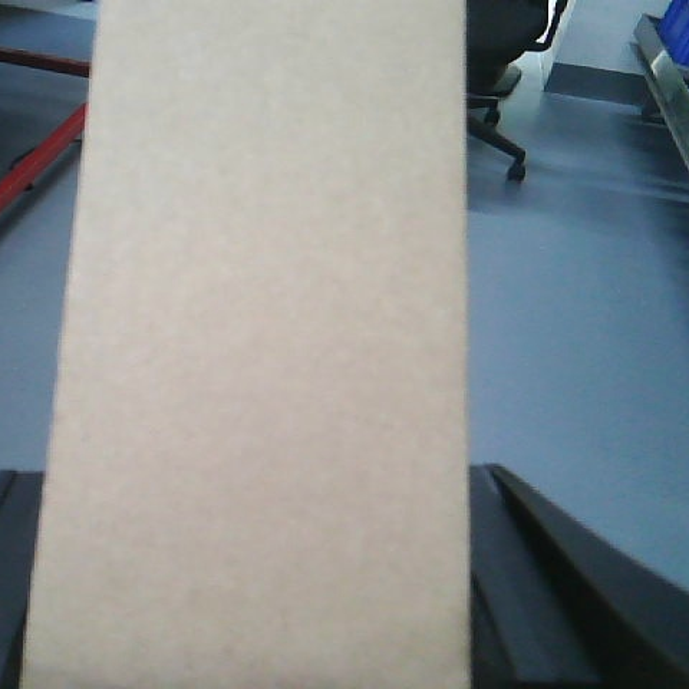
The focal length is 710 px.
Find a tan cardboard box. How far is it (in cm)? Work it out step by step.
Location: (254, 345)
Edge pixels: (61, 344), (467, 344)
Size in pixels = 467 - 61 = 406 px
Real size ~ 4.6 cm
Depth = focal length * real size / size in pixels = 710 * 4.6 / 406 = 8.0 cm
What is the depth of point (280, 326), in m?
0.081
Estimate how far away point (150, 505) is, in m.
0.078
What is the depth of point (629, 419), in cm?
128.3
